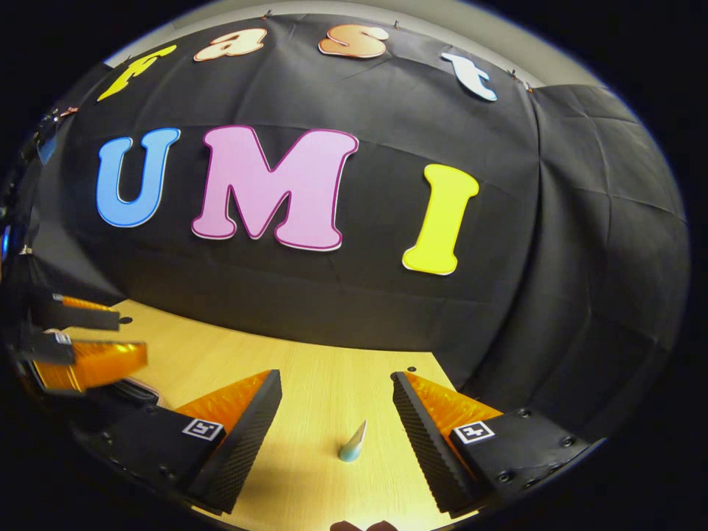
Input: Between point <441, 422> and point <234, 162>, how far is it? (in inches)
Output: 23.5
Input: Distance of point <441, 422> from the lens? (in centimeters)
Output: 7.9
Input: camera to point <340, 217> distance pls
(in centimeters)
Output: 52.4
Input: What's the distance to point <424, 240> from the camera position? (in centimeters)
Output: 56.4
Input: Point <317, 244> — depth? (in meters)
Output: 0.534
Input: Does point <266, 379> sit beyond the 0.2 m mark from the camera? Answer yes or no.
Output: No
